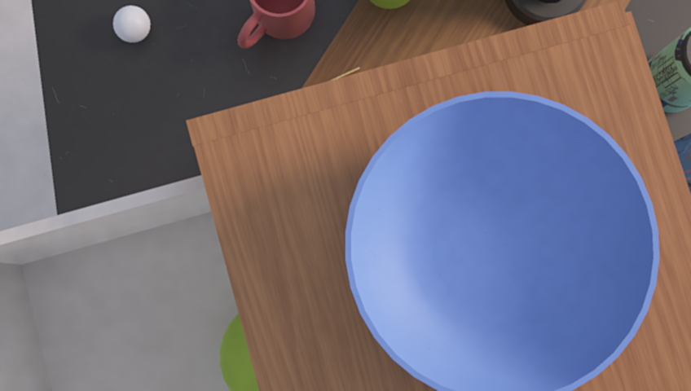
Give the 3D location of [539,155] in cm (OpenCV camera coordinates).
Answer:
(10.7, -2.2, 51.5)

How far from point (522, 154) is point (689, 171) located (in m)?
0.445

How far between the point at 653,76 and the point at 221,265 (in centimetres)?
55.3

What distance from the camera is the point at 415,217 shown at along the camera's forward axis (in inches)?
20.40

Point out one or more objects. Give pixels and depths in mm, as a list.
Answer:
- bowl (502,245): 518 mm

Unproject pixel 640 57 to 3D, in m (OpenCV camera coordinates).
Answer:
(0.167, -0.079, 0.533)

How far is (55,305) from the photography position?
2.225 ft

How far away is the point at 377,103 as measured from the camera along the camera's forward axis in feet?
1.741

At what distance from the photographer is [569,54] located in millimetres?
534

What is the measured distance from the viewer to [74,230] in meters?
0.595

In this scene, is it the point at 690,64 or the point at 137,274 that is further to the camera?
the point at 690,64

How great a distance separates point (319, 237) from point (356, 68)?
553mm

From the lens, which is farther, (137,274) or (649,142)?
(137,274)

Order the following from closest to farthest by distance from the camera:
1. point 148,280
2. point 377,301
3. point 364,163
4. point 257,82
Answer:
point 377,301, point 364,163, point 148,280, point 257,82

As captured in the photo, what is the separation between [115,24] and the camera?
102.6 cm

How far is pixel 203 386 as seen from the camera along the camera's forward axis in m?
0.672

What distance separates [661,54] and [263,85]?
42.8 cm

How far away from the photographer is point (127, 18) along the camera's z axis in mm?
1018
